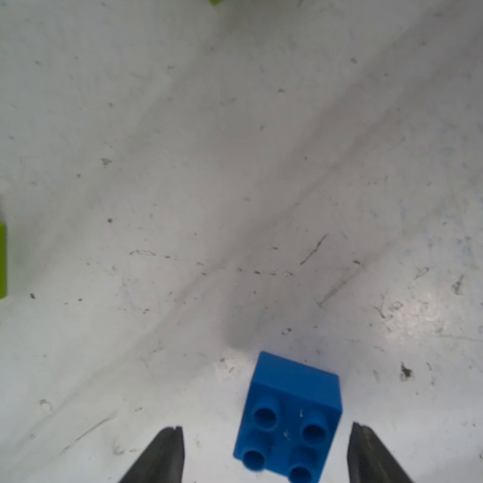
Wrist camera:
Input: How wide does the hand have to open to take the blue brick at (292,407)?
Output: 3.1 cm.
Input: Tell me the distance from the camera to the blue brick at (292,407).
Output: 10.5 cm.
